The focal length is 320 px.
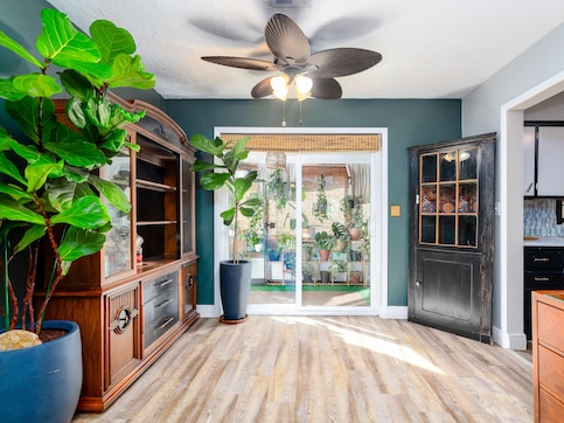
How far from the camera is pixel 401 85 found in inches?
135

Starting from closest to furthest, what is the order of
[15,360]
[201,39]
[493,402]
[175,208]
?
[15,360]
[493,402]
[201,39]
[175,208]

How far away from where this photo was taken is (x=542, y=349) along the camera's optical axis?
63.0 inches

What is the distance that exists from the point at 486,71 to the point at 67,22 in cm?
335

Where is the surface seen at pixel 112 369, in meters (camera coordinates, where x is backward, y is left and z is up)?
(-2.15, 1.10, -1.04)

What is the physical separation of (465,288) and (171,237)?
3056mm

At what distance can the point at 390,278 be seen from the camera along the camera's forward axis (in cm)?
378

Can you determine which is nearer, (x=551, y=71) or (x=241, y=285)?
(x=551, y=71)

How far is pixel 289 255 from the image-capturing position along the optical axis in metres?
4.24

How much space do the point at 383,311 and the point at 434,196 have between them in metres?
1.47

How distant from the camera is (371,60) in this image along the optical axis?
85.4 inches

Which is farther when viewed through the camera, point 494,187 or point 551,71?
point 494,187

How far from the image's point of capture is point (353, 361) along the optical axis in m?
2.64

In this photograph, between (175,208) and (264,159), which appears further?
(264,159)

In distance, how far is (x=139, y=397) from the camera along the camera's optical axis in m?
2.19

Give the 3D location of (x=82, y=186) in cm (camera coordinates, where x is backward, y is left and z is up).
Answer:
(-178, 104, 13)

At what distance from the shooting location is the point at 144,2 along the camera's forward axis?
7.32ft

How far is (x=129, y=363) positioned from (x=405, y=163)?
11.2ft

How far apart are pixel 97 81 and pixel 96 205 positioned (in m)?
0.59

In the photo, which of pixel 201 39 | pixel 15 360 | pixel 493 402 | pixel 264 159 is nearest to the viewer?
pixel 15 360

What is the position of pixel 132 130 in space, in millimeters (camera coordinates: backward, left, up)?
(-2424, 1067, 581)

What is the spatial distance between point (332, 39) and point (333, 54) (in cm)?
49

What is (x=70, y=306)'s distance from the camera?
2072mm
